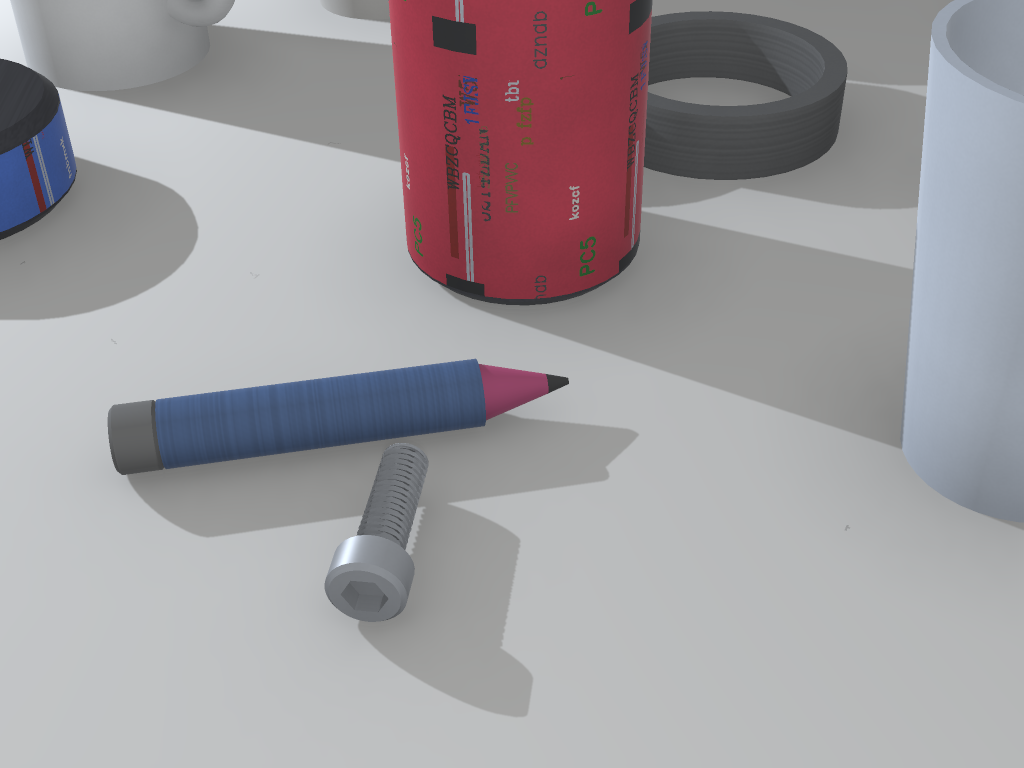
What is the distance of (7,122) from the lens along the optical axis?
0.413 metres

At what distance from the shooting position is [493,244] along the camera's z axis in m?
0.373

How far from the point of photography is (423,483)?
1.036ft

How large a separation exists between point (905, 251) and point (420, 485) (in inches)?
7.44

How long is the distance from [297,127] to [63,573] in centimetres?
23.1

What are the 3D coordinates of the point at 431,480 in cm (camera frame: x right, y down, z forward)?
(-2.0, 2.4, 32.8)

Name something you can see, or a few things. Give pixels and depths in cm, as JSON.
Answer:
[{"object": "marker", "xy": [316, 413], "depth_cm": 32.6}]

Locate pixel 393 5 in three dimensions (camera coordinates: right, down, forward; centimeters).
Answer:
(-3.2, -10.3, 35.3)

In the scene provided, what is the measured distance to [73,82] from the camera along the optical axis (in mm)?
512

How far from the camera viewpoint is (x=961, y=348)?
0.955ft

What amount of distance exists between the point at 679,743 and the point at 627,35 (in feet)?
0.612

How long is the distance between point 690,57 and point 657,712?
12.31 inches

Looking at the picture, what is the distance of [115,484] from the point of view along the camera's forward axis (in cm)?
32.8

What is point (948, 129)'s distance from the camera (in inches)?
10.56

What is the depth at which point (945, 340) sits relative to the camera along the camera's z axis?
0.967ft

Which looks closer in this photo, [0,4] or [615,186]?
[615,186]

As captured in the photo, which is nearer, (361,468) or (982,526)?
(982,526)

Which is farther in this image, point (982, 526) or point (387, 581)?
point (982, 526)
